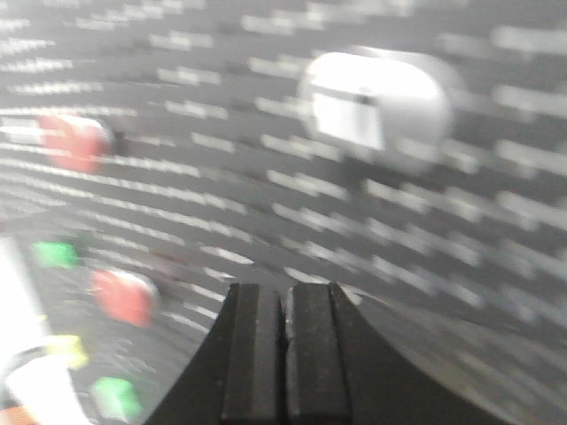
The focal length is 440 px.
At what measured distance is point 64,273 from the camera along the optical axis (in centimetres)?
43.1

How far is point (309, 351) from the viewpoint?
0.084 metres

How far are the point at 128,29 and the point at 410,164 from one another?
17.6 cm

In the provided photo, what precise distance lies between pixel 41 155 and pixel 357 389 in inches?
13.31

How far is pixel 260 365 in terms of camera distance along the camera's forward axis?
7.9 cm

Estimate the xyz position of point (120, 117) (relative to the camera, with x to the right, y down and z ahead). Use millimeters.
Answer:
(-99, -50, 272)

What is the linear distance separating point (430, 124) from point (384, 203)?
0.130ft

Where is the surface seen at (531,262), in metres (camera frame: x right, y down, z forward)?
(0.078, 0.020, 0.140)

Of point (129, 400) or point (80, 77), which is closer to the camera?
point (80, 77)

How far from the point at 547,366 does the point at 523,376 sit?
0.011 metres

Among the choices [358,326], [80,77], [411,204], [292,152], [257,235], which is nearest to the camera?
[358,326]

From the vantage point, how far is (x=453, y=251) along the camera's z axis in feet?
0.513

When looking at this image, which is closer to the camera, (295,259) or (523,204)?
(523,204)

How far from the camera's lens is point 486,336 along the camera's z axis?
15.9 centimetres

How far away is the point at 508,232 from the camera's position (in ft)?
0.463

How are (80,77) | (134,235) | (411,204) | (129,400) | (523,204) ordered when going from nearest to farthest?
(523,204), (411,204), (80,77), (134,235), (129,400)

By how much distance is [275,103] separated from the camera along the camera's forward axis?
0.190 metres

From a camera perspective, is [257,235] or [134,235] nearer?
[257,235]

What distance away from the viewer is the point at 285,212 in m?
0.209

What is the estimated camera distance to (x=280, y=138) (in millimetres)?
195

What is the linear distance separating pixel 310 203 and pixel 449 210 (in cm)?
6.3

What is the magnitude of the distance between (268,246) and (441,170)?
0.102m

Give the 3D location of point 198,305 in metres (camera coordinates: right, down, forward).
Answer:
(-0.048, 0.062, 0.254)
